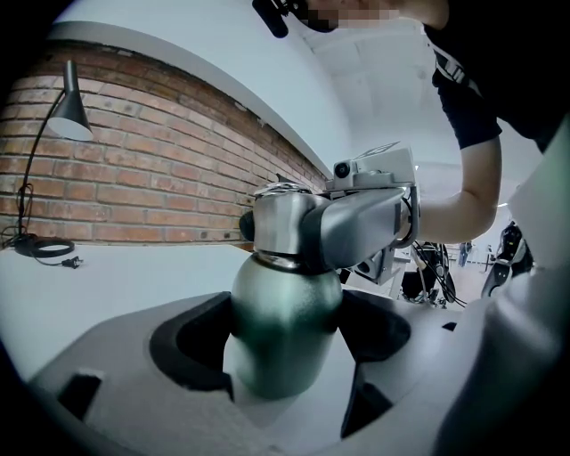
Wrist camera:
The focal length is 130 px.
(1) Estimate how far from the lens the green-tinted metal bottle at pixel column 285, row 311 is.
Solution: Around 73 mm.
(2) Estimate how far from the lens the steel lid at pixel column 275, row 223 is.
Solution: Around 79 mm.
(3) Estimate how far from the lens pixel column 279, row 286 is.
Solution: Around 77 mm.
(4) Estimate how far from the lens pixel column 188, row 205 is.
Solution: Around 443 mm.
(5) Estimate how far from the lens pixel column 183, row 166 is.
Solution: Around 407 mm.
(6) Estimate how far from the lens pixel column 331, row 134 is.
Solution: Around 1223 mm.
